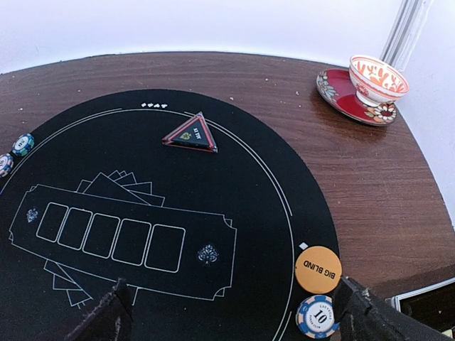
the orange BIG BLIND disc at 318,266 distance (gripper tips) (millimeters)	147
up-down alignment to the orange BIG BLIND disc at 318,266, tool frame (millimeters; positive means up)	-82
